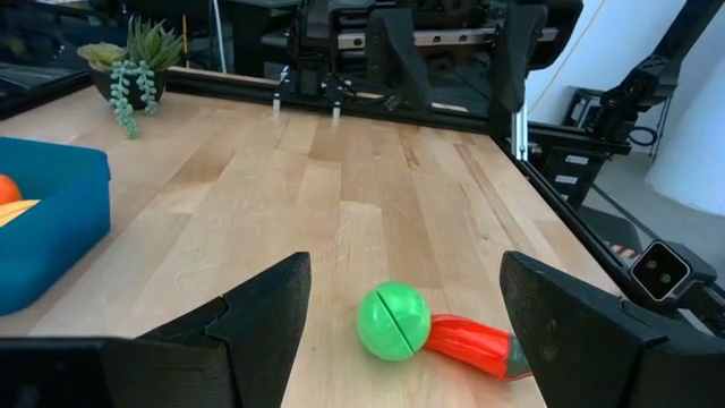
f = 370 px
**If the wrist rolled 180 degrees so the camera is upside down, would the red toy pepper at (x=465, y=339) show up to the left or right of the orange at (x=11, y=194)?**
left

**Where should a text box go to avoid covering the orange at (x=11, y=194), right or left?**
right

